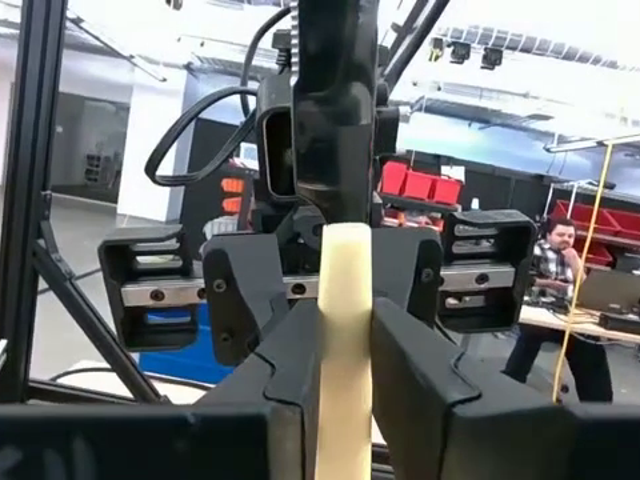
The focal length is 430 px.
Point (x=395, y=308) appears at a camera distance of 0.10 meters.
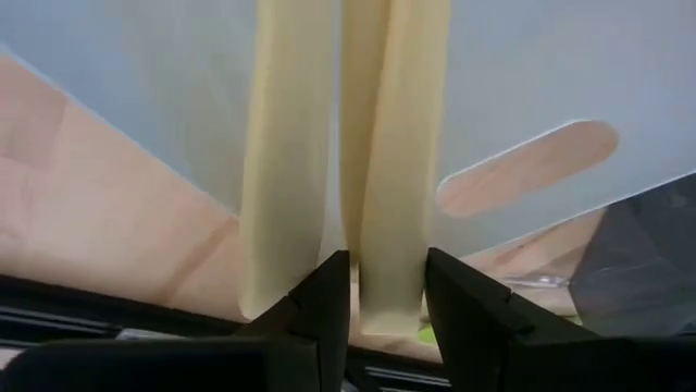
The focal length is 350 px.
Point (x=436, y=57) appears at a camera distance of 0.10 meters.
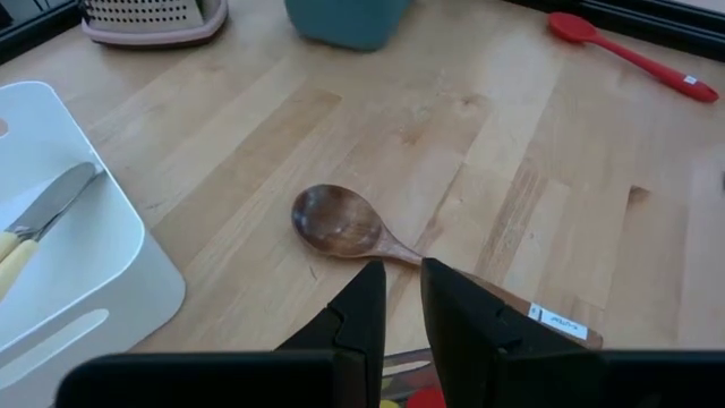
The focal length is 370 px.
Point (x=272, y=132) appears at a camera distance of 0.35 meters.
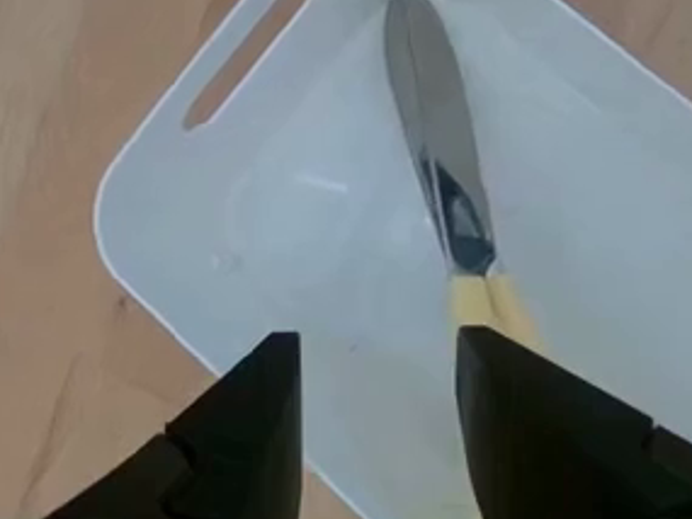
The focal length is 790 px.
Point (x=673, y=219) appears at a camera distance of 0.26 meters.
